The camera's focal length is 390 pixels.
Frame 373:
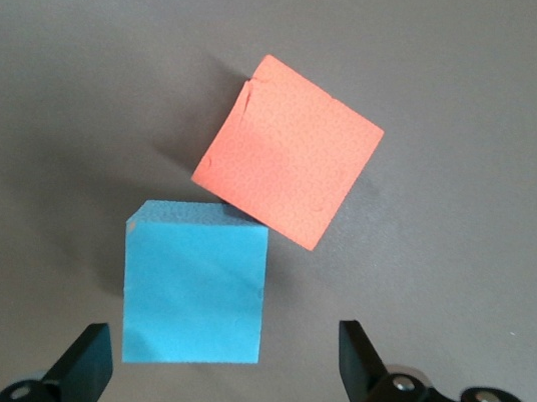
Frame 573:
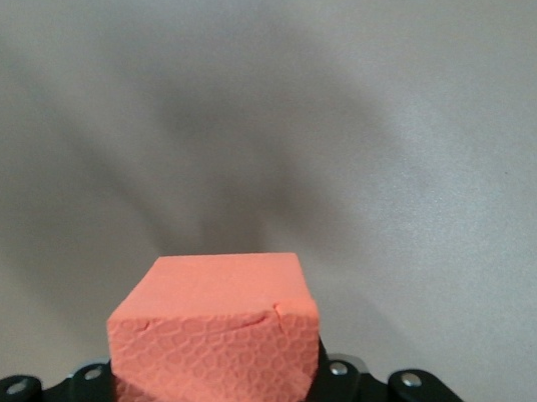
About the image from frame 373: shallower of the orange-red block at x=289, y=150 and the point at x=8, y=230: The orange-red block at x=289, y=150
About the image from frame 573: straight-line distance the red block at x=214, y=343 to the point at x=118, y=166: 0.18 metres
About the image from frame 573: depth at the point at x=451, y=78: 0.21 metres
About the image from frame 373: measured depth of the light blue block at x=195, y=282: 0.16 metres
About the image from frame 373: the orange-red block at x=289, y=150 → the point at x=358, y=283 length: 0.11 metres
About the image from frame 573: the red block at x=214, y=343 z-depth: 0.11 metres
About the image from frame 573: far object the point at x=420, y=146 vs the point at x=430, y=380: The point at x=420, y=146
